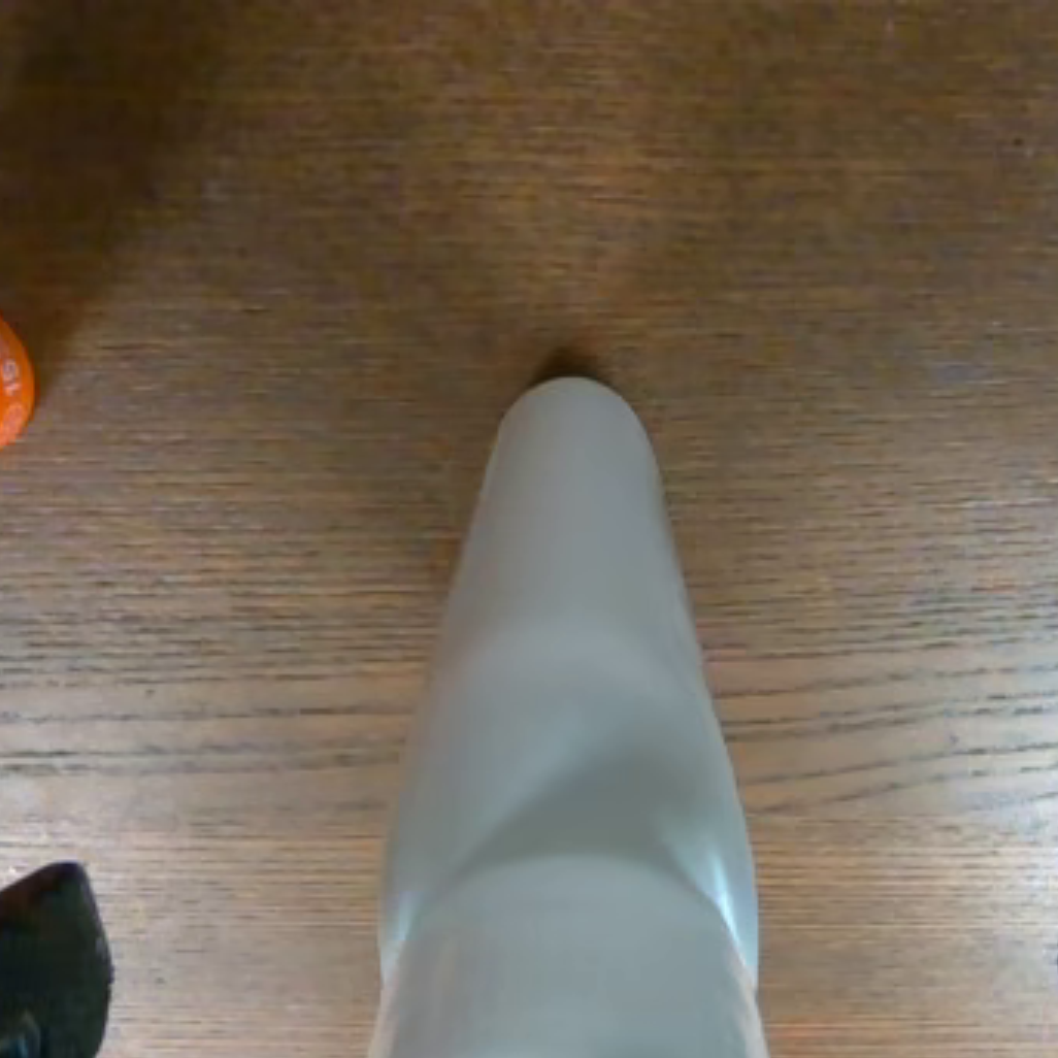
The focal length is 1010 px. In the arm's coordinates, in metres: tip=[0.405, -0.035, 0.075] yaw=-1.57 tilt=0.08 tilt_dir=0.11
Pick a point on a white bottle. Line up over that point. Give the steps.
White bottle: pixel (573, 867)
Spot straight below the gripper: (599, 573)
Offset right in the picture ≈ -0.001 m
Offset up in the picture ≈ 0.018 m (measured in the arm's xy plane; from this camera angle, the point appears below the landing spot)
Picture right, in the arm's axes = (cos(yaw), sin(yaw)) = (cos(-1.57), sin(-1.57)) = (0.001, -1.000)
Picture up, in the arm's axes = (-sin(yaw), cos(yaw)) = (1.000, 0.001)
Move = offset right × picture right + offset up × picture up = -0.001 × (0.001, -1.000) + 0.018 × (1.000, 0.001) = (0.018, 0.001) m
New position = tip + move = (0.405, -0.035) + (0.018, 0.001) = (0.423, -0.034) m
Length of the move = √(0.018² + 0.001²) = 0.018 m
Lined up to begin with (within 0.02 m)? 0.018 < 0.02, so yes
